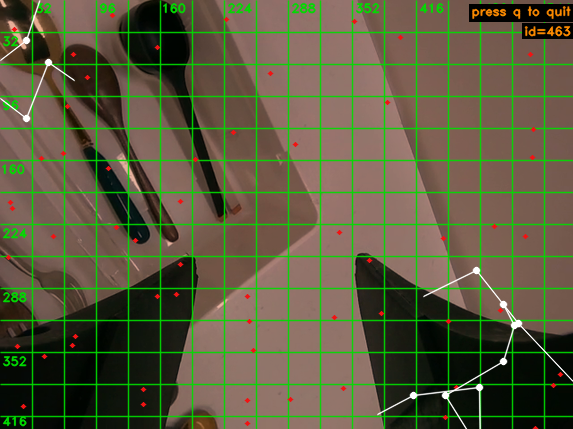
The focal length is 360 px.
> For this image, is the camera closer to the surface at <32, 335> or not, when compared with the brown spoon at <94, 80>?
Yep.
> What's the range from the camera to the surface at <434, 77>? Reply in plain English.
From the lens, the surface at <434, 77> is about 40.0 cm away.
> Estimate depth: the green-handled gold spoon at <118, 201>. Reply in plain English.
In camera coordinates, the green-handled gold spoon at <118, 201> has a depth of 26.8 cm.
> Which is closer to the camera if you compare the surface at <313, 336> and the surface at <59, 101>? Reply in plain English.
Between the surface at <313, 336> and the surface at <59, 101>, the one more in the foreground is the surface at <59, 101>.
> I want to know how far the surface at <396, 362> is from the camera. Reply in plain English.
Relative to the camera, the surface at <396, 362> sits at a depth of 9.3 cm.
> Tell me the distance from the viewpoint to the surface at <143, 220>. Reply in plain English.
The picture puts the surface at <143, 220> at a depth of 28.2 cm.
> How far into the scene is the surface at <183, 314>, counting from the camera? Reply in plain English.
From the viewpoint of this photo, the surface at <183, 314> is 13.0 cm away.
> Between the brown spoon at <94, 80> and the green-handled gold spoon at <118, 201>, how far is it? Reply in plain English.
A straight line from the green-handled gold spoon at <118, 201> to the brown spoon at <94, 80> would be 8.7 cm long.
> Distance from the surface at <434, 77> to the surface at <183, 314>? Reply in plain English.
Straight-line distance, the surface at <183, 314> to the surface at <434, 77>: 39.1 cm.
